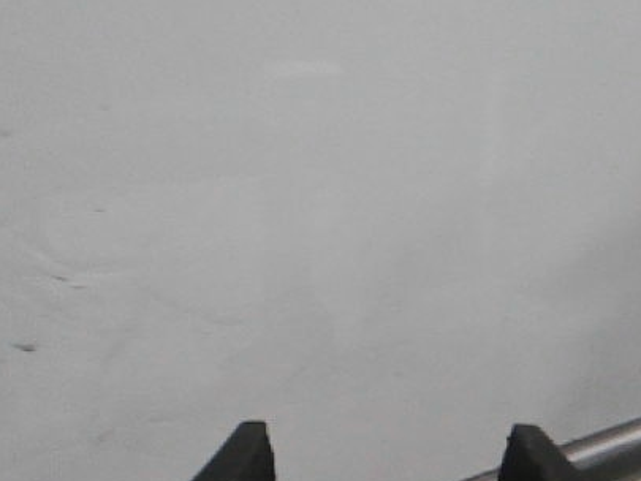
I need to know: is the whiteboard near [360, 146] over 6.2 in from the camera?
Yep
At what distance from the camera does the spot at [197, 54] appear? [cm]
About 27.7 cm
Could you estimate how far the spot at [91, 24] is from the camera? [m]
About 0.261 m
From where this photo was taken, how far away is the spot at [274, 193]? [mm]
About 303 mm
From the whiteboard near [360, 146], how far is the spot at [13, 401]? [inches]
About 6.2 in
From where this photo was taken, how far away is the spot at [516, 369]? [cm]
About 38.5 cm
